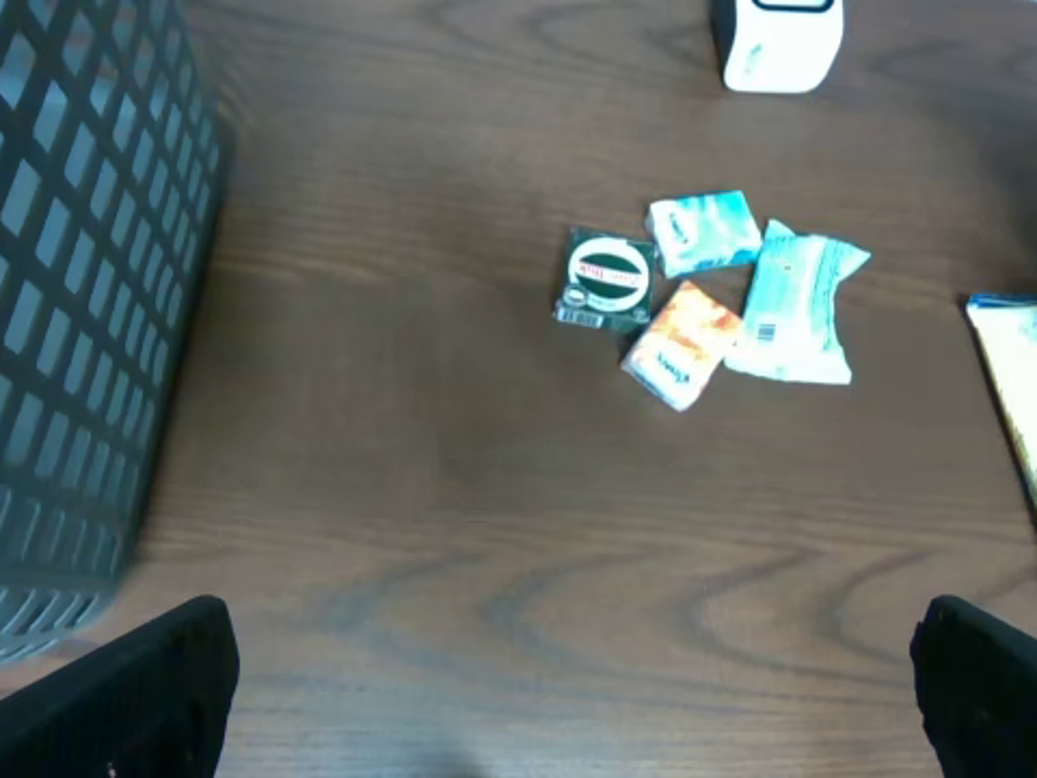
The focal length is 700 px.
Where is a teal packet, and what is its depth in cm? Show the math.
Position in the image: (610, 271)
Edges: (599, 328), (618, 237)
Size in pixels = sqrt((618 - 599)**2 + (328 - 237)**2) = 93 px
True size ~ 6.6 cm
Depth = focal length * true size / size in pixels = 700 * 6.6 / 93 = 49.7 cm
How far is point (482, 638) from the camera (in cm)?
41.3
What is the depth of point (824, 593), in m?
0.450
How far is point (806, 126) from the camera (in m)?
0.580
